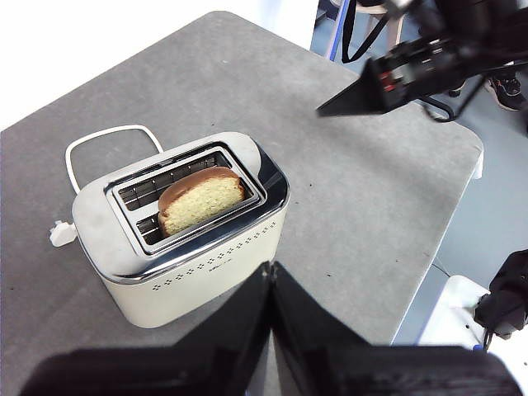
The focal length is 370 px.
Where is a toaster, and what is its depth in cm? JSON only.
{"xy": [158, 278], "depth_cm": 40.2}
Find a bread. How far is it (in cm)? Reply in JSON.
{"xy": [211, 190], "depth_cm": 42.6}
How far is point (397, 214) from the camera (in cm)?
69.6
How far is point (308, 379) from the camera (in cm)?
6.8
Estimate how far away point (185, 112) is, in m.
0.79
